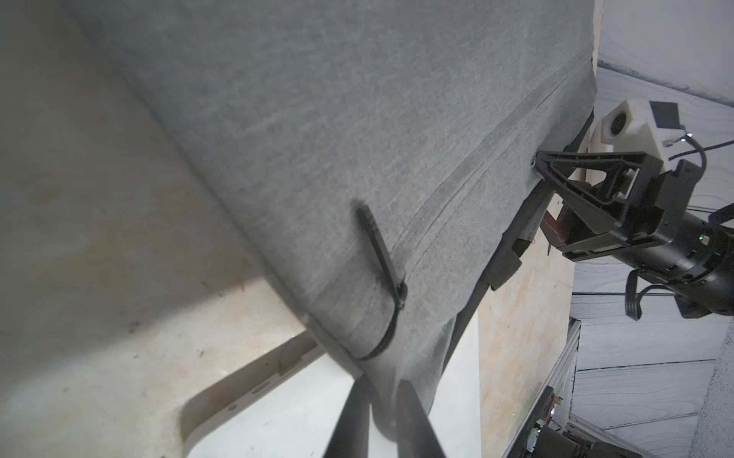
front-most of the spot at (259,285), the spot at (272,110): the spot at (272,110)
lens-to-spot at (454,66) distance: 11 centimeters
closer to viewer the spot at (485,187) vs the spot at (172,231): the spot at (172,231)
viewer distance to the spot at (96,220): 8 centimeters
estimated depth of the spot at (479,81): 12 centimeters
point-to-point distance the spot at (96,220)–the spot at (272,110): 7 centimeters
